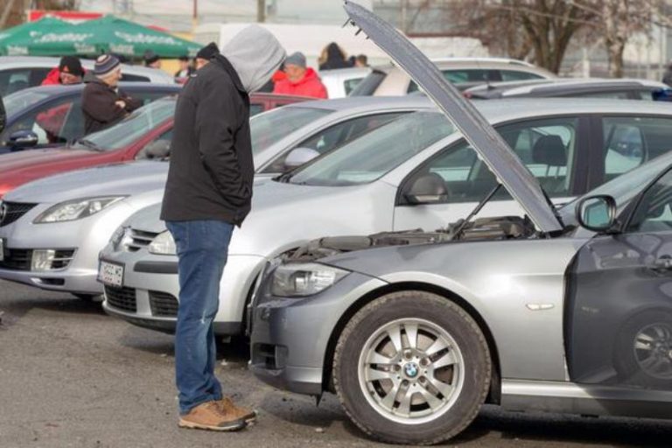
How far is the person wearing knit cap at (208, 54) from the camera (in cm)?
1378.9
